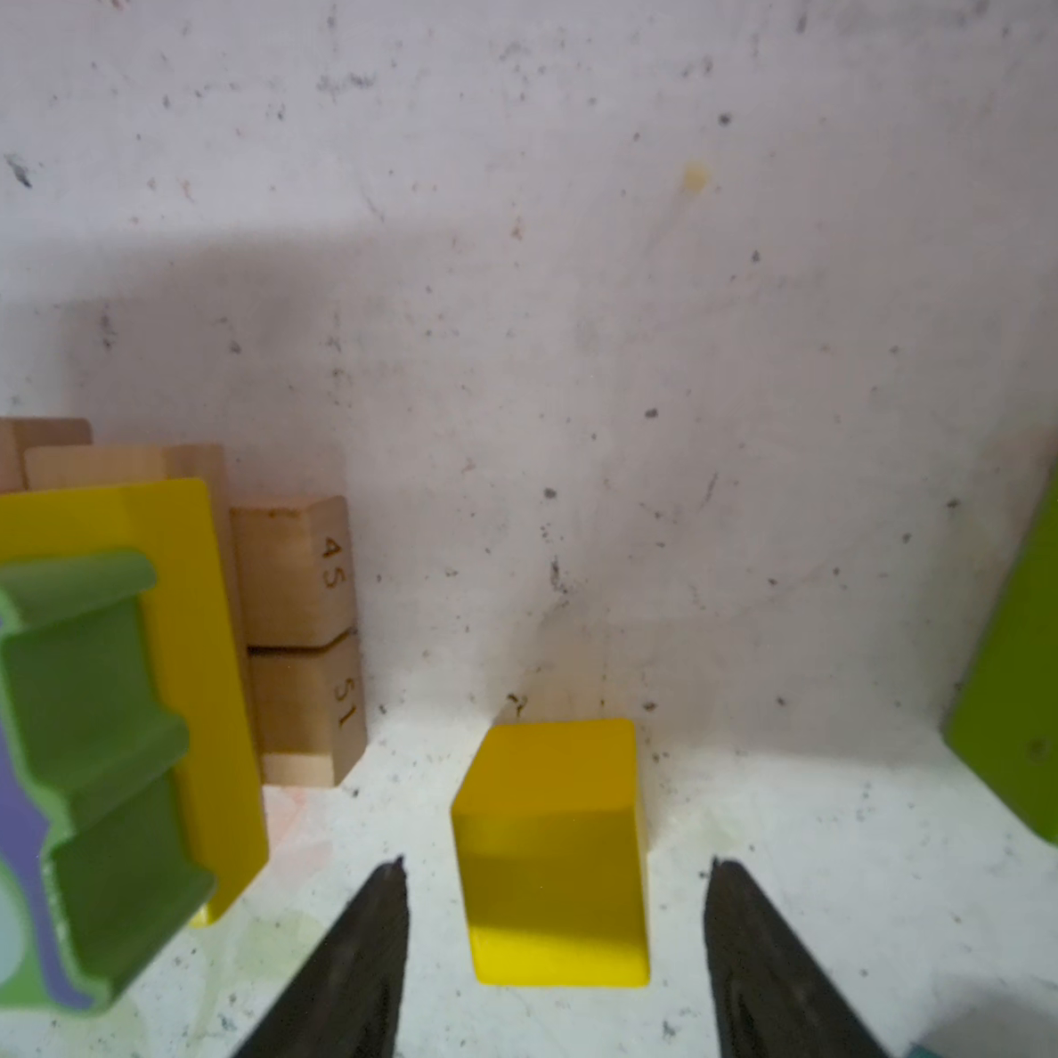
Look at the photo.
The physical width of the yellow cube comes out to 3 centimetres.
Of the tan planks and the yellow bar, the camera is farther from the tan planks.
